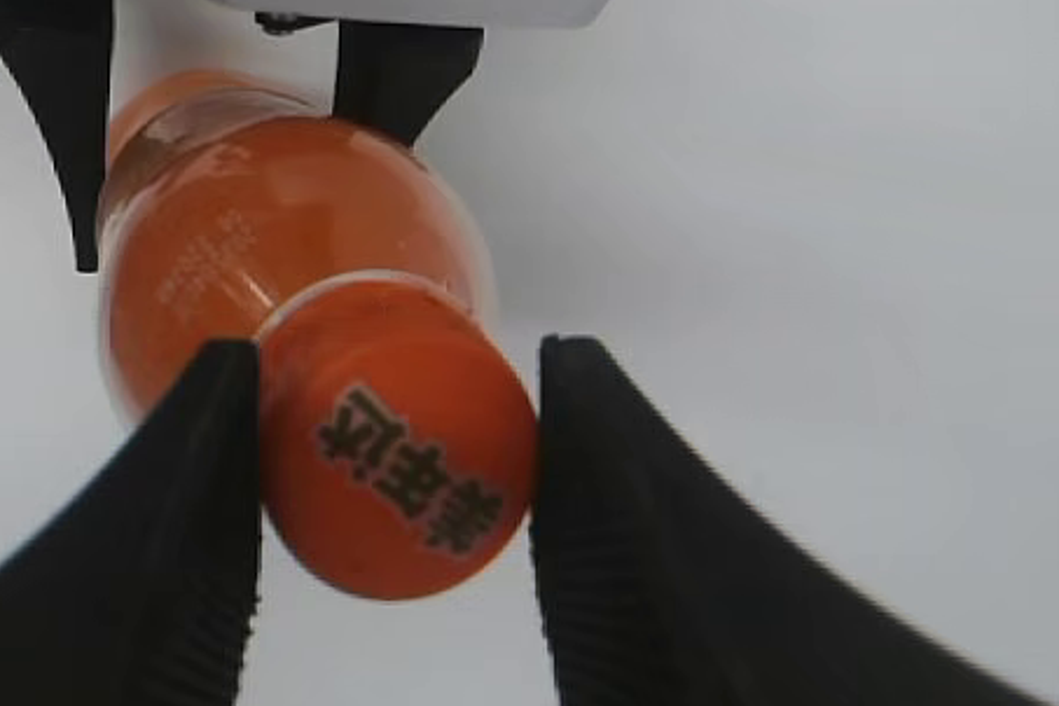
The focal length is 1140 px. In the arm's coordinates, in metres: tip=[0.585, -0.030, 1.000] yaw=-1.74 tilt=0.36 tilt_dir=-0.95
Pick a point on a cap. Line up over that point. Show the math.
Cap: at (398, 466)
Spot straight below the gripper: (403, 434)
Error right in the picture ≈ -0.003 m
Error up in the picture ≈ 0.000 m
Picture right, in the arm's axes = (cos(yaw), sin(yaw)) = (cos(-1.74), sin(-1.74)) = (-0.168, -0.986)
Picture up, in the arm's axes = (-sin(yaw), cos(yaw)) = (0.986, -0.168)
Move = error right × picture right + error up × picture up = -0.003 × (-0.168, -0.986) + 0.000 × (0.986, -0.168) = (0.001, 0.003) m
New position = tip + move = (0.585, -0.030) + (0.001, 0.003) = (0.586, -0.027) m
Length of the move = √(0.001² + 0.003²) = 0.003 m
Already lined up (within 0.02 m)? 0.003 < 0.02, so yes
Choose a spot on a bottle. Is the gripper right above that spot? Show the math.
Bottle: at (270, 239)
Spot straight below the gripper: (403, 434)
Error right in the picture ≈ -0.009 m
Error up in the picture ≈ 0.016 m
Picture right, in the arm's axes = (cos(yaw), sin(yaw)) = (cos(-1.74), sin(-1.74)) = (-0.168, -0.986)
Picture up, in the arm's axes = (-sin(yaw), cos(yaw)) = (0.986, -0.168)
Move = error right × picture right + error up × picture up = -0.009 × (-0.168, -0.986) + 0.016 × (0.986, -0.168) = (0.017, 0.006) m
New position = tip + move = (0.585, -0.030) + (0.017, 0.006) = (0.602, -0.024) m
Length of the move = √(0.017² + 0.006²) = 0.018 m
Lined up (within 0.02 m)? 0.018 < 0.02, so yes
